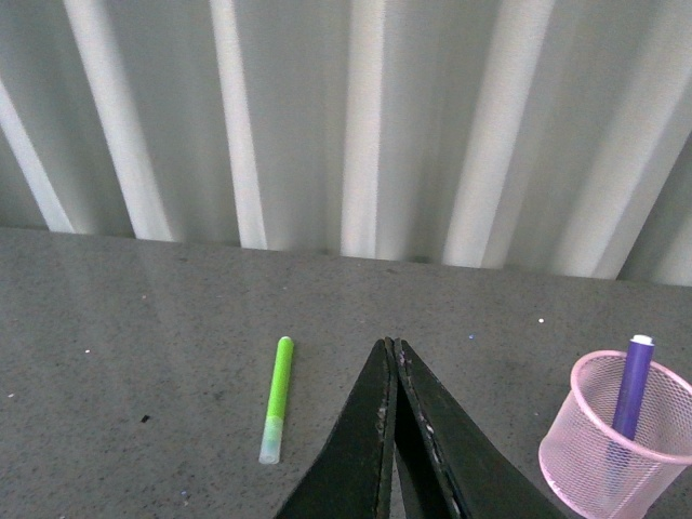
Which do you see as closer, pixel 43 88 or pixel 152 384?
pixel 152 384

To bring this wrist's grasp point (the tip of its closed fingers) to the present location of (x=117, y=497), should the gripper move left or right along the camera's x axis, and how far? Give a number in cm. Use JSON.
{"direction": "left", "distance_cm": 17.8}

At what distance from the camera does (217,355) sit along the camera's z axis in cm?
44.2

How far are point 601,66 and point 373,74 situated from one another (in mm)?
249

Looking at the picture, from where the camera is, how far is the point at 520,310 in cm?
52.3

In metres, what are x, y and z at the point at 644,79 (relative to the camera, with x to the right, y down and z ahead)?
(0.317, -0.197, 0.453)

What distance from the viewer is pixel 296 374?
424 mm

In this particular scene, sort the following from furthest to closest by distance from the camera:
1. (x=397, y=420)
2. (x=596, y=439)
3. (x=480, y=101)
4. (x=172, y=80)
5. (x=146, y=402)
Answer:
(x=172, y=80) > (x=480, y=101) > (x=146, y=402) > (x=596, y=439) > (x=397, y=420)

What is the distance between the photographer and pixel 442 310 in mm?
517

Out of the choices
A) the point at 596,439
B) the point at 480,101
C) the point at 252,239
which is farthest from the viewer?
the point at 252,239

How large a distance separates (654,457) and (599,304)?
322mm

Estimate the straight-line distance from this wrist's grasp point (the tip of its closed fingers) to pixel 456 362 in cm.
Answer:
37.1

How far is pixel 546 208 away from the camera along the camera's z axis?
0.573 m

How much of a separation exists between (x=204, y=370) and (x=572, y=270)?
493 mm

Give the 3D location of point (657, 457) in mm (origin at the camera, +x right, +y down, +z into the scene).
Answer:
(186, 115, 255)

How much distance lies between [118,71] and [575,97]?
51.4 centimetres

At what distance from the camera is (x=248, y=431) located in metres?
0.369

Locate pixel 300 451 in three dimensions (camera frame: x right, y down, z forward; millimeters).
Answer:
(-38, 153, 355)

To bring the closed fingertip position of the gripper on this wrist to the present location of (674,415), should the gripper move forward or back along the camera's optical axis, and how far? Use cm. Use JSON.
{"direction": "forward", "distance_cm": 20.5}

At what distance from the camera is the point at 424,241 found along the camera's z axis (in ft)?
1.994

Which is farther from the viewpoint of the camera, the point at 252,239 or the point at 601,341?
the point at 252,239

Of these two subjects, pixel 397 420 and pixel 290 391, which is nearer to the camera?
pixel 397 420

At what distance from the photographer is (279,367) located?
0.416m

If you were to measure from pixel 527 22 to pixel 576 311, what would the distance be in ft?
1.087

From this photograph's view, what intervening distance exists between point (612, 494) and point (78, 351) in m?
0.485

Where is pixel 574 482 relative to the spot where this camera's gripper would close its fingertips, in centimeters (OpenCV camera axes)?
(16.0, 13.9, 21.3)

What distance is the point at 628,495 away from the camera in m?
0.292
